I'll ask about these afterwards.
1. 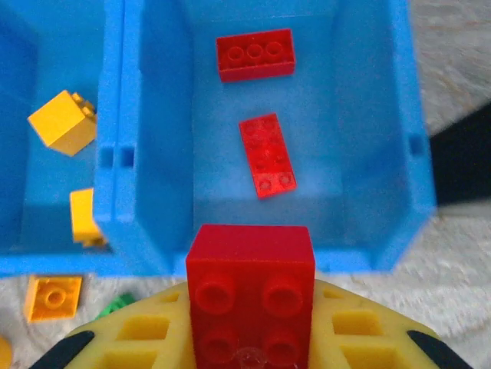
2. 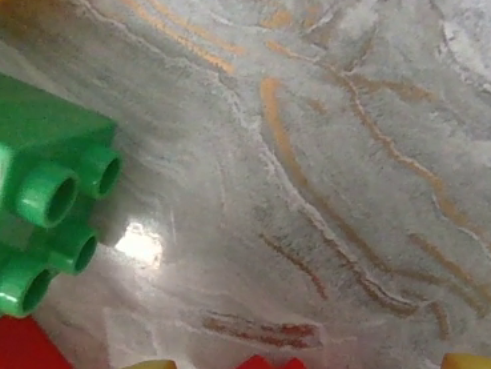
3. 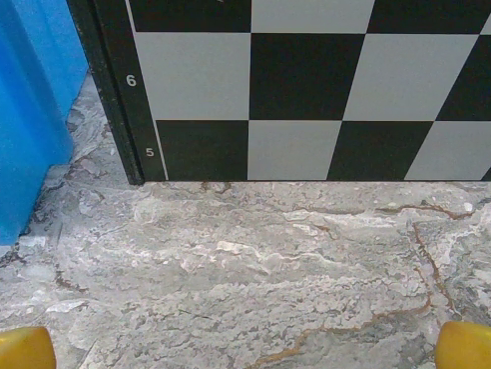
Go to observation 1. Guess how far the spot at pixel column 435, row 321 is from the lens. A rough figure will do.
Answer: 231 millimetres
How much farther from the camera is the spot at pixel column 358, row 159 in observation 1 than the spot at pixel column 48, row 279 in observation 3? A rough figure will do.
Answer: 47 millimetres
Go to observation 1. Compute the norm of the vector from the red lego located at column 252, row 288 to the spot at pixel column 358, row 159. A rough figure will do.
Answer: 168 millimetres
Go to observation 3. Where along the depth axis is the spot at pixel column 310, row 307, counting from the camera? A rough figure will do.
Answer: 157 millimetres
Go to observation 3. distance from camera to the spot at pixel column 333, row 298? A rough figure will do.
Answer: 159 millimetres
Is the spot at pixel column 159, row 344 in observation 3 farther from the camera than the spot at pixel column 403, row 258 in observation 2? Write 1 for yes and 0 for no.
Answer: 1
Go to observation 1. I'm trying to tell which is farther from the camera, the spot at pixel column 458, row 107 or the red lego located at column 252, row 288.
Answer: the spot at pixel column 458, row 107
